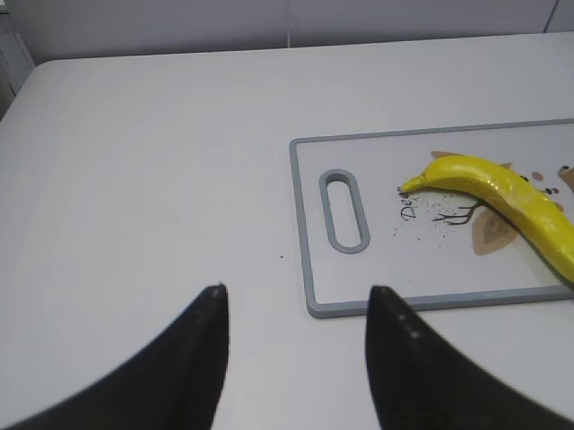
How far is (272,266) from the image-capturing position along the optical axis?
0.413 metres

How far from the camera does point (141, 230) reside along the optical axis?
0.450 metres

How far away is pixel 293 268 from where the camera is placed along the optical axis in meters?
0.411

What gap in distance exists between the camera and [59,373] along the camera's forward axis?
0.354 meters

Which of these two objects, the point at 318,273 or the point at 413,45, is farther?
the point at 413,45

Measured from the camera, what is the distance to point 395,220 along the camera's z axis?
0.439 metres

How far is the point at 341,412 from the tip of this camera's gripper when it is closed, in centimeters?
24.1

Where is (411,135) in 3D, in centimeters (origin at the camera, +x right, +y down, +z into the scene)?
(14.5, -8.0, 52.6)

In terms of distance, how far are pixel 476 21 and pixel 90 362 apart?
26.92 inches

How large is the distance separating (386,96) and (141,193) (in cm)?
33.4

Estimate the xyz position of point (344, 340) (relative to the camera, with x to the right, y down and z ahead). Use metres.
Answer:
(0.045, 0.113, 0.362)

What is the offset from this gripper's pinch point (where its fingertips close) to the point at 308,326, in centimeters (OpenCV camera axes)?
(1.4, 7.2, 25.1)

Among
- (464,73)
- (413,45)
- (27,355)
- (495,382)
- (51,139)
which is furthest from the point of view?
(413,45)

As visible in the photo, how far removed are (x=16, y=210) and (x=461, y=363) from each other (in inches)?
20.16

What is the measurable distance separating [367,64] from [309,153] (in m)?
0.211

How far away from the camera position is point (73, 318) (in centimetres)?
38.6

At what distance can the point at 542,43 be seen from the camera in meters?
0.657

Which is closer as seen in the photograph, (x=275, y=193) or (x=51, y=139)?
(x=275, y=193)

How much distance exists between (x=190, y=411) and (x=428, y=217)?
15.35 inches

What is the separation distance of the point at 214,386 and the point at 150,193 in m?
0.408

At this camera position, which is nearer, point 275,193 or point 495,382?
point 495,382

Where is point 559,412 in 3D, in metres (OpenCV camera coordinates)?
(0.194, 0.151, 0.318)

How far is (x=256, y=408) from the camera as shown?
12.98 inches

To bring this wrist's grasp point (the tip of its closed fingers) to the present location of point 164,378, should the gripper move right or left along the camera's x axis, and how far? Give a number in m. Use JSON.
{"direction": "left", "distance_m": 0.023}

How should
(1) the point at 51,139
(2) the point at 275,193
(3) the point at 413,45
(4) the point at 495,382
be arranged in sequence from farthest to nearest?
1. (3) the point at 413,45
2. (1) the point at 51,139
3. (2) the point at 275,193
4. (4) the point at 495,382

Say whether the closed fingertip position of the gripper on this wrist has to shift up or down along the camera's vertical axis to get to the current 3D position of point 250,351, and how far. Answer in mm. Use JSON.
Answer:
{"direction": "down", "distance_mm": 89}

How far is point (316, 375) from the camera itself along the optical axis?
34.3 cm
